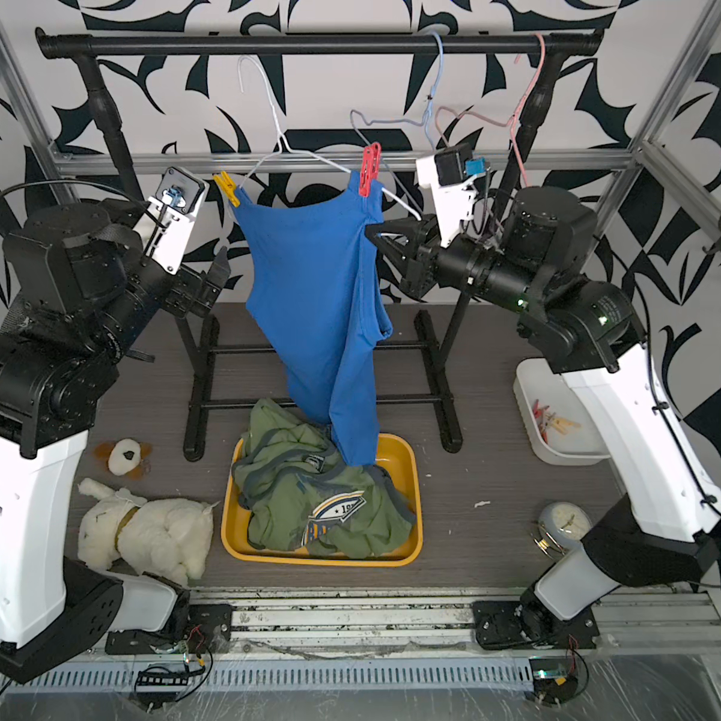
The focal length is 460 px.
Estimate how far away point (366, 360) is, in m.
0.671
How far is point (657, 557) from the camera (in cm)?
42.3
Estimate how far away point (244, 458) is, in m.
0.886
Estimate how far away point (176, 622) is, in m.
0.656
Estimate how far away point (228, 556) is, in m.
0.774
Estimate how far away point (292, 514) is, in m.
0.799
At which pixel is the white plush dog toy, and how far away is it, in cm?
(170, 539), 74.1 cm
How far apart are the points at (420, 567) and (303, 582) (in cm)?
21.2
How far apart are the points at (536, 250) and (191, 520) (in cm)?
66.3
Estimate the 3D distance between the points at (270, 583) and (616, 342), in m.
0.666
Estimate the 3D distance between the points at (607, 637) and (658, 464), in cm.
52.8
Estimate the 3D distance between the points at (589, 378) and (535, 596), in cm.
42.0
